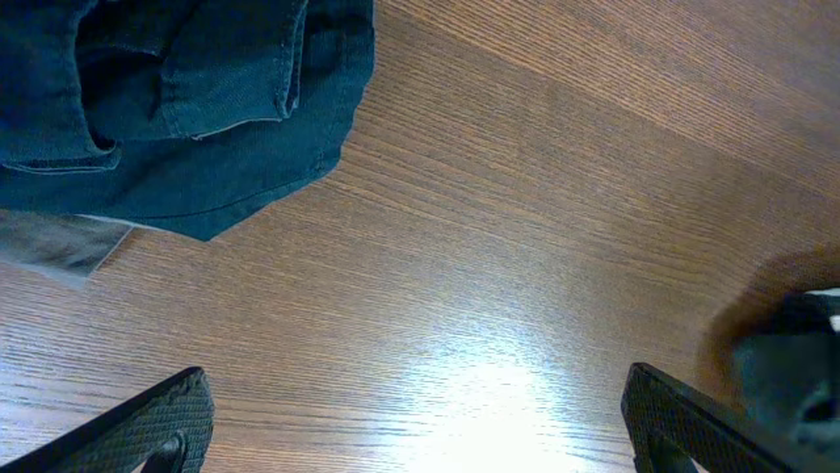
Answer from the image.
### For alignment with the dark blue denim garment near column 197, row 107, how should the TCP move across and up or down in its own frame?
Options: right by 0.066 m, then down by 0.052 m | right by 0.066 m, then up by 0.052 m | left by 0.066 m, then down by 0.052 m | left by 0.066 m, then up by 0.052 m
left by 0.066 m, then up by 0.052 m

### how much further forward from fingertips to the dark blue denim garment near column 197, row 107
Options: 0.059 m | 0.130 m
0.059 m

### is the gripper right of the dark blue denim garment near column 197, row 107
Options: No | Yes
Yes

